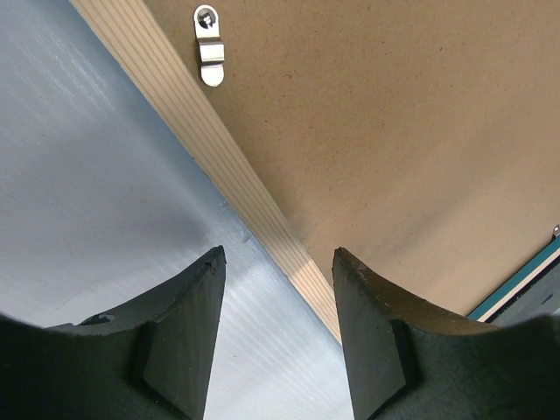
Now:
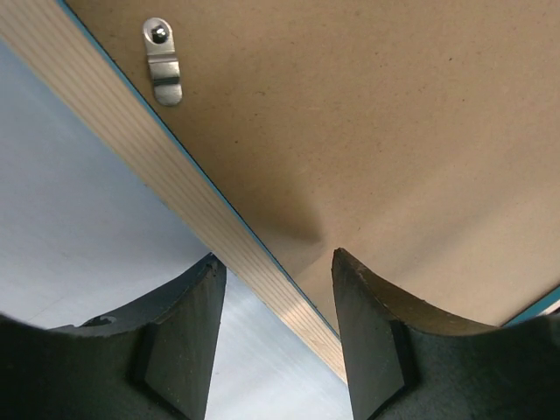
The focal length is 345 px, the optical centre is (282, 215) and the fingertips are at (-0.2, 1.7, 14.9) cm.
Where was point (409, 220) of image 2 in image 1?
[406, 197]
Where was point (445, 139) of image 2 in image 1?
[437, 121]
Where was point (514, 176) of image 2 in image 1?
[491, 156]
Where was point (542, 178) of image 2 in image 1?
[514, 158]
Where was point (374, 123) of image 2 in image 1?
[379, 106]
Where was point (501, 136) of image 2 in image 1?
[481, 118]
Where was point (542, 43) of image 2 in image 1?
[511, 36]
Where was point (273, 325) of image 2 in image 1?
[288, 304]
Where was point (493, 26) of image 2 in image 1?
[474, 21]
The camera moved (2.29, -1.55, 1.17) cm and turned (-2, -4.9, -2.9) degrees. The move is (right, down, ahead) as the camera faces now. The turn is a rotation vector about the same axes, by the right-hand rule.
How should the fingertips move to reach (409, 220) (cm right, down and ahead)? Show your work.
Match in image 1: (406, 197)
Lens distortion: small
Without the rotation = (406, 197) rotated by (2, 4.9, 2.9) degrees = (442, 191)
Shift in x = 442 - 409 = 33 px
Pixels from centre = 442 - 282 = 160 px
Depth = (focal length * move right - pixels from centre * move ahead) / shift = (345 * 2.29 - 160 * 1.17) / 33 = (790.05 - 187.2) / 33 = 602.85 / 33 = 18.3 cm
Right of the camera = (x - centre x) * depth / focal length = (409 - 282) * 18.3 / 345 = 6.7 cm
Down from the camera = (y - centre y) * depth / focal length = (220 - 215) * 18.3 / 345 = 0.3 cm
Offset = (right, down, depth) - fingertips = (6.7, 0.3, 18.3) - (-0.2, 1.7, 14.9) = (6.9, -1.4, 3.4) cm
If I closed now, would that point be between the fingertips? no
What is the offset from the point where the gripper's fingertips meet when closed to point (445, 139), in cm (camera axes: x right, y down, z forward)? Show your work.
Match in image 1: (437, 121)
Lens distortion: small
Without the rotation = (437, 121) rotated by (2, 4.9, 2.9) degrees = (481, 113)
Shift in x = 481 - 445 = 36 px
Pixels from centre = 481 - 282 = 199 px
Depth = (focal length * move right - pixels from centre * move ahead) / shift = (345 * 2.29 - 199 * 1.17) / 36 = (790.05 - 232.83) / 36 = 557.22 / 36 = 15.5 cm
Right of the camera = (x - centre x) * depth / focal length = (445 - 282) * 15.5 / 345 = 7.3 cm
Down from the camera = (y - centre y) * depth / focal length = (139 - 215) * 15.5 / 345 = -3.4 cm
Offset = (right, down, depth) - fingertips = (7.3, -3.4, 15.5) - (-0.2, 1.7, 14.9) = (7.5, -5.1, 0.6) cm
If I closed now, would that point be between the fingertips? no
